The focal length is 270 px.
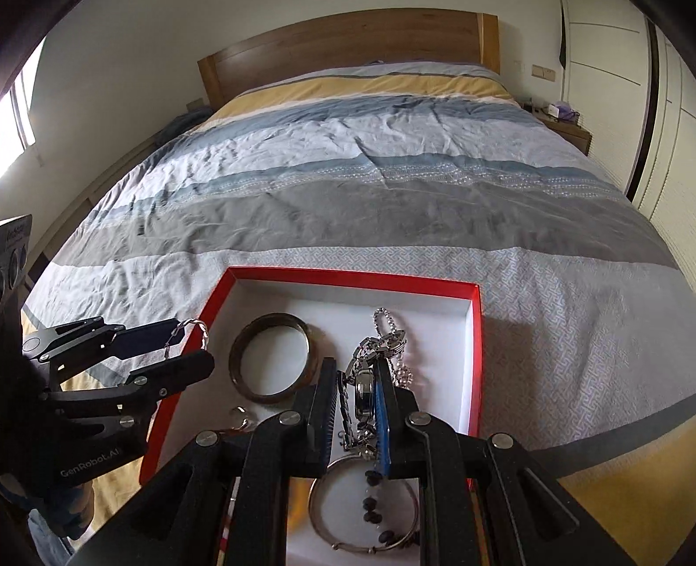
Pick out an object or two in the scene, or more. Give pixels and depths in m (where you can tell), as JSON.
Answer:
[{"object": "thin silver hoop bracelet", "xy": [364, 508]}, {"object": "wooden headboard", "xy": [349, 46]}, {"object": "dark brown round bangle", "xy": [270, 356]}, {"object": "link band", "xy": [364, 393]}, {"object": "silver bead chain", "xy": [386, 323]}, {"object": "red box", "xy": [475, 332], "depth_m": 0.156}]

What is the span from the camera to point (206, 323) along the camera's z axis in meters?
0.199

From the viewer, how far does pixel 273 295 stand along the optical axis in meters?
0.237

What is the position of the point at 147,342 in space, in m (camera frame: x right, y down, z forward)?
(-0.131, 0.037, 0.138)

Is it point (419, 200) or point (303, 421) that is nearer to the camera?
point (303, 421)

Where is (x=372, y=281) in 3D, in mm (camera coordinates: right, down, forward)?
(17, -1, 194)

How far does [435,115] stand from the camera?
615mm

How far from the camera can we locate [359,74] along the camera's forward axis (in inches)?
39.40

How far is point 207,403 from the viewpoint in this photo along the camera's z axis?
183 mm

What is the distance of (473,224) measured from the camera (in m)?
0.264

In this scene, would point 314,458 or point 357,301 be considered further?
point 357,301

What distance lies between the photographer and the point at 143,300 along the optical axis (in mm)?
280

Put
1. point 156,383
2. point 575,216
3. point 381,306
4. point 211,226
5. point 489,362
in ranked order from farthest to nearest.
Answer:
point 211,226 > point 575,216 > point 381,306 > point 489,362 > point 156,383

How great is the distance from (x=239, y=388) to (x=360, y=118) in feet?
2.302

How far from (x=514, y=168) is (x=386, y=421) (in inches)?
18.16

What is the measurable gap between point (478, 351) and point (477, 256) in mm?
118

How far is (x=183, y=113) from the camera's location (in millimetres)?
1508

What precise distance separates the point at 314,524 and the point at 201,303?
0.226 meters
